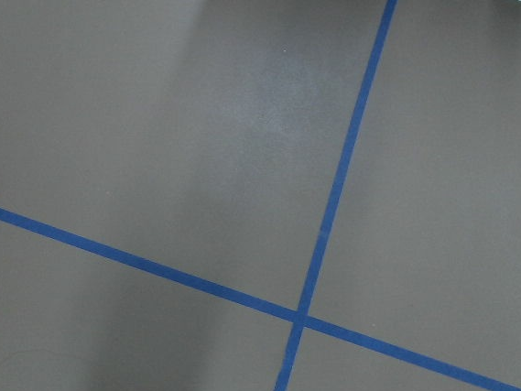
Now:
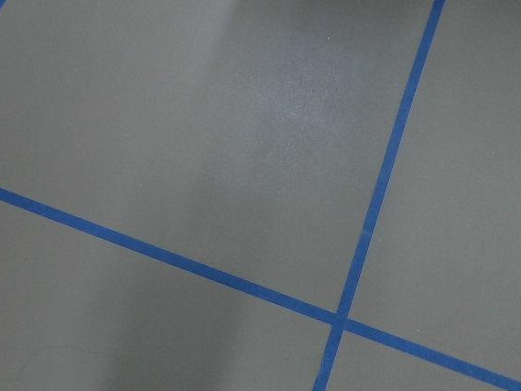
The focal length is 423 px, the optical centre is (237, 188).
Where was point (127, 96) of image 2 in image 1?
[92, 108]
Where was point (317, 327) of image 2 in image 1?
[279, 324]
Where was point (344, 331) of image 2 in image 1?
[304, 328]
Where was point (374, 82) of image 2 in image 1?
[329, 92]
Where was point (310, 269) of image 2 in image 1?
[271, 270]
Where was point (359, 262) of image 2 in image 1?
[317, 262]
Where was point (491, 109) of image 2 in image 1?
[436, 116]
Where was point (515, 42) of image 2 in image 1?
[458, 54]
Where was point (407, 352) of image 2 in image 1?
[363, 345]
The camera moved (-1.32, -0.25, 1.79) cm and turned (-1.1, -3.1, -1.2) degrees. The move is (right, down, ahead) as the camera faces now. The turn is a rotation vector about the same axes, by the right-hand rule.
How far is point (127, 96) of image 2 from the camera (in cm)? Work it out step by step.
In image 1: (92, 108)
Lens distortion: small
Corrected for the turn = (92, 108) rotated by (1.1, 3.1, 1.2) degrees = (118, 98)
Shift in x = 118 - 127 = -9 px, too small to triangulate
Depth ≈ 39.5 cm
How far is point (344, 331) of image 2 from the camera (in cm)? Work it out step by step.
In image 1: (304, 328)
Lens distortion: small
Corrected for the turn = (304, 328) rotated by (1.1, 3.1, 1.2) degrees = (324, 322)
Shift in x = 324 - 344 = -20 px
Pixels from centre = 324 - 237 = 87 px
Depth = (focal length · move right - pixels from centre · move ahead) / shift = (423 · (-1.32) - 87 · 1.79) / (-20) = (-558.36 - 155.73) / (-20) = -714.09 / (-20) = 35.7 cm
